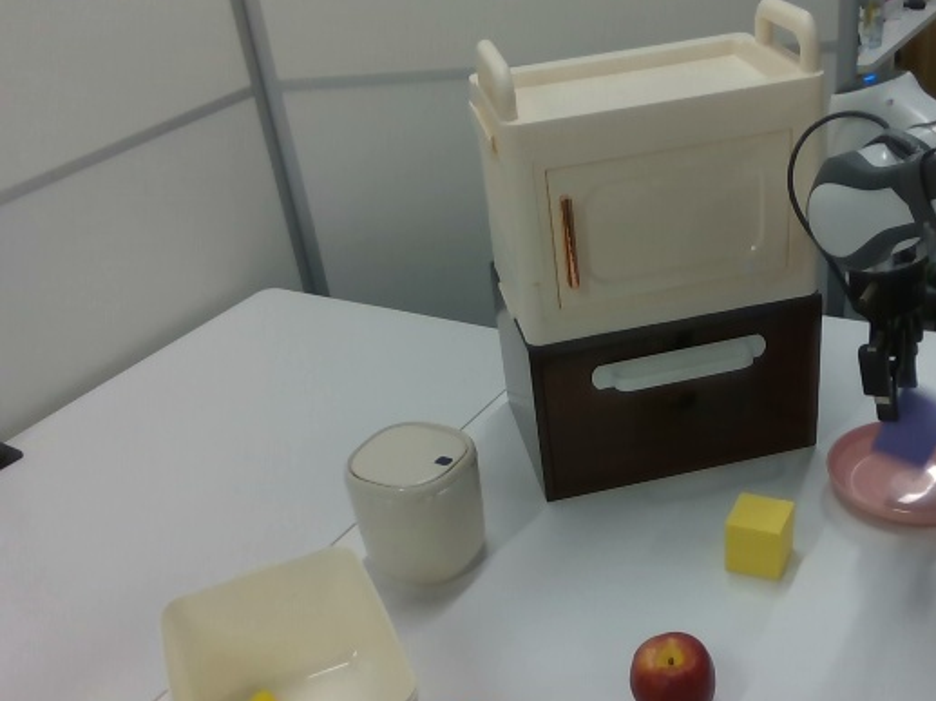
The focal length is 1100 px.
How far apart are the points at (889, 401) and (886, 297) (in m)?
0.116
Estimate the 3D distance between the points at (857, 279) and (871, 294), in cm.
2.1
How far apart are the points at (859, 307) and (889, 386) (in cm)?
8.8
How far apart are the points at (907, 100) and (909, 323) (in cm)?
25.3
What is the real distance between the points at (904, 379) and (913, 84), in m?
0.345
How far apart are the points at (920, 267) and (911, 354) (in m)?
0.136
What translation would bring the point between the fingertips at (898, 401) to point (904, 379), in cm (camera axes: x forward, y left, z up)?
2.1, -1.2, 2.5
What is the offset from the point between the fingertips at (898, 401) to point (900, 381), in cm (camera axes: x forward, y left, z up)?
2.4, -0.9, 2.3
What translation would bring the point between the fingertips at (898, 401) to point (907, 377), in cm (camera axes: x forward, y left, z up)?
1.7, -1.5, 2.7
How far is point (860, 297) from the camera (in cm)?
112.8
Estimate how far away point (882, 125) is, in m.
1.015
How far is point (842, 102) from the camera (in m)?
1.027
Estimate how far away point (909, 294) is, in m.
1.110
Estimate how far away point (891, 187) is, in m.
0.897
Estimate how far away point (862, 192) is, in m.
0.924
